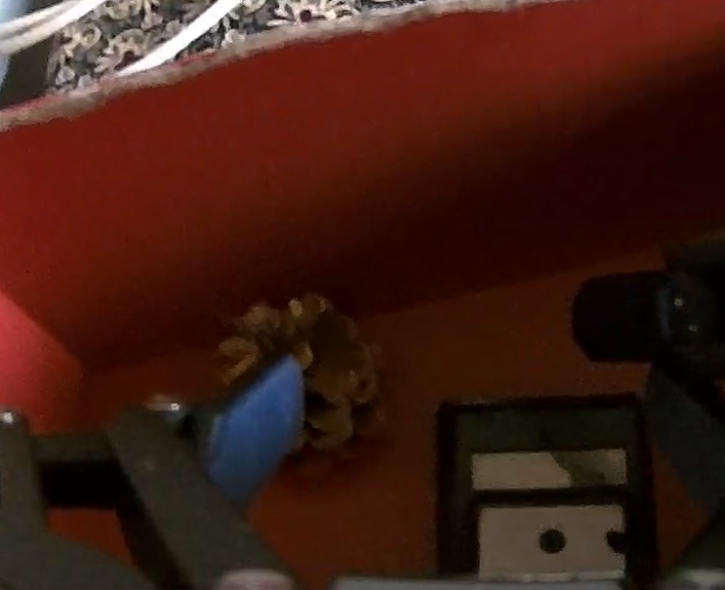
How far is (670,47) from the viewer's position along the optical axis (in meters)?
0.16

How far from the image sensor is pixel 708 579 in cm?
6.2

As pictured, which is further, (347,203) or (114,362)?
(114,362)

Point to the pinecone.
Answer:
(316, 362)

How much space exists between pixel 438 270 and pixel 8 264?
0.422 feet

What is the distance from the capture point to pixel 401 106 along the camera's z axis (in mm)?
167

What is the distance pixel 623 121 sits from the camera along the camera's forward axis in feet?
0.60

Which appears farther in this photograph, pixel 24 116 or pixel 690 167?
pixel 690 167

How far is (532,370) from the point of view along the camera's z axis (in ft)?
0.77

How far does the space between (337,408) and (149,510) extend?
0.13 meters

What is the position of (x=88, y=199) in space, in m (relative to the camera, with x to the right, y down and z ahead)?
(-0.068, -0.021, 0.180)

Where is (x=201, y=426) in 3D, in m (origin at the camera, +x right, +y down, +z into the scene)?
(-0.024, 0.020, 0.111)

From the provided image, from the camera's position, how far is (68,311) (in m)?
0.23

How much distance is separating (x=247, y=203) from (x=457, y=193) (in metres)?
0.06

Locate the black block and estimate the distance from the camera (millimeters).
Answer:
(547, 485), 201 millimeters

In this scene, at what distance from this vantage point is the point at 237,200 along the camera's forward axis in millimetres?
190

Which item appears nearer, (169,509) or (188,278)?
(169,509)

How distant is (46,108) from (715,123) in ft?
0.56

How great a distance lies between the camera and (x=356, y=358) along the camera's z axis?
0.22m
